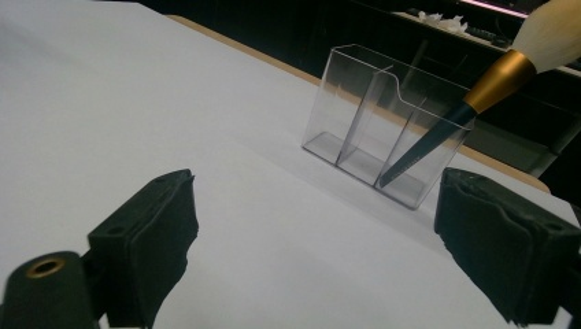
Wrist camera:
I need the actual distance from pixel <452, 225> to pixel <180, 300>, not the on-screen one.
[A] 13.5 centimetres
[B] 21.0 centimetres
[A] 13.5 centimetres
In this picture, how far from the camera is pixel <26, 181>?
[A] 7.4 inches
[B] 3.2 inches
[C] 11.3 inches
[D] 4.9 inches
[A] 7.4 inches
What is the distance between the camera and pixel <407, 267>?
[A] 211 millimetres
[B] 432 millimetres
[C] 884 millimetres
[A] 211 millimetres
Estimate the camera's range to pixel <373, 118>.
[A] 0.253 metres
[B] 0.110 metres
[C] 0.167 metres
[A] 0.253 metres
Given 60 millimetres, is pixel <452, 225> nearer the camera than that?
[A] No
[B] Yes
[A] No
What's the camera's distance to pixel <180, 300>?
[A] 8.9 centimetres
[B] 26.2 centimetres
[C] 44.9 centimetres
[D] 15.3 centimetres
[D] 15.3 centimetres
